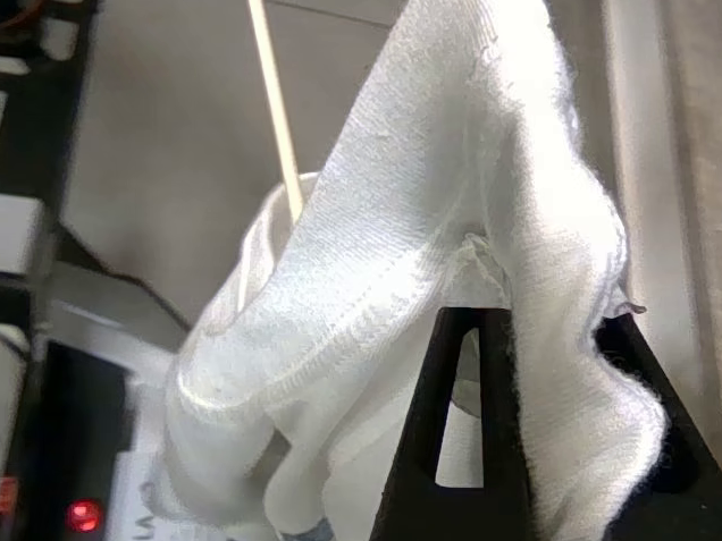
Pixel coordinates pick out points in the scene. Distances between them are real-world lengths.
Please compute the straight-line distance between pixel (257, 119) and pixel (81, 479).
63.4 cm
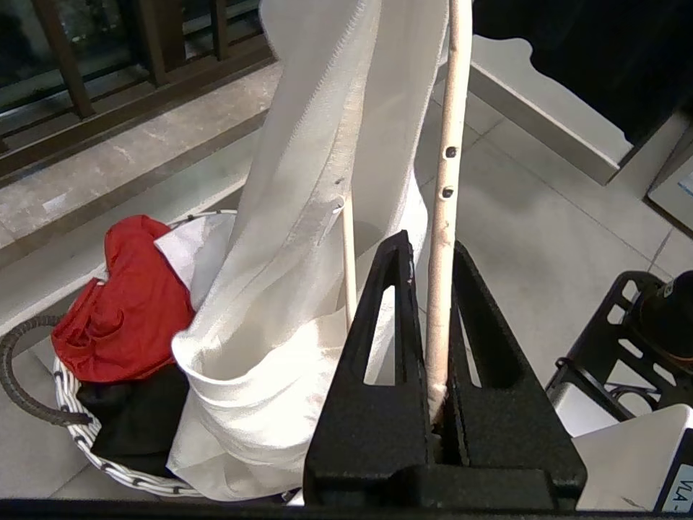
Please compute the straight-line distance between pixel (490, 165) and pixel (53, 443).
117.7 cm
